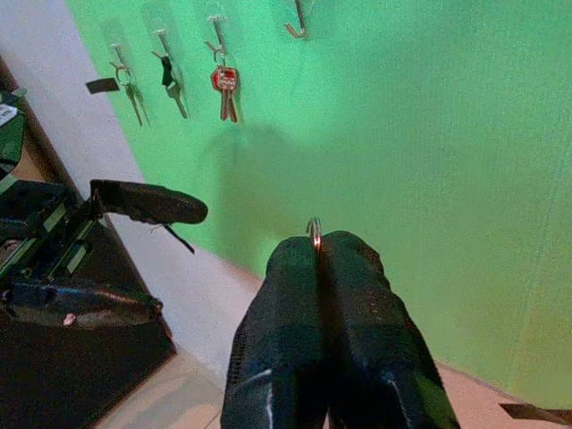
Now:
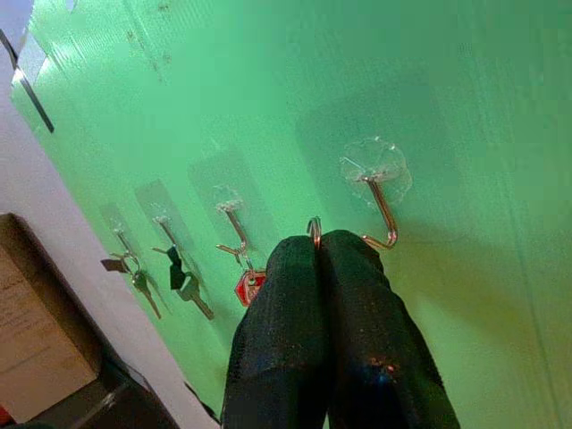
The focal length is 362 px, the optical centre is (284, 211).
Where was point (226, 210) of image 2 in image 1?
[214, 20]
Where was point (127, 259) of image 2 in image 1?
[119, 72]
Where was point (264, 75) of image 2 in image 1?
out of view
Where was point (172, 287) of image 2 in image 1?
[163, 83]
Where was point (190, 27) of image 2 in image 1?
out of view
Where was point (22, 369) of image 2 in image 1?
out of view
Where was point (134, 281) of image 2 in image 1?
[125, 90]
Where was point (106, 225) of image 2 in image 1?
[104, 41]
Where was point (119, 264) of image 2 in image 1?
[108, 83]
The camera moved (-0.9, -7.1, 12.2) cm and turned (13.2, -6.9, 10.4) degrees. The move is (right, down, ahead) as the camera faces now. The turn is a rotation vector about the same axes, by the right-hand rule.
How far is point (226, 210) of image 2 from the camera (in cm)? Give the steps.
In image 1: (214, 20)
Lens distortion: small
Corrected for the turn = (214, 20) rotated by (-13.2, 6.9, -10.4) degrees = (239, 129)
Disparity in y = 129 − 210 = -81 px
Pixels from centre = 129 − 211 = -82 px
Depth = (focal length × move down − pixels from centre × move ahead) / disparity = (362 × (-7.1) − (-82) × 12.2) / (-81) = (-2570.2 − (-1000.4)) / (-81) = -1569.8 / (-81) = 19.4 cm
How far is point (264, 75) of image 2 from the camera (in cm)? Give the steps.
In image 1: out of view, so can't triangulate
Estimated depth ≈ 12.9 cm
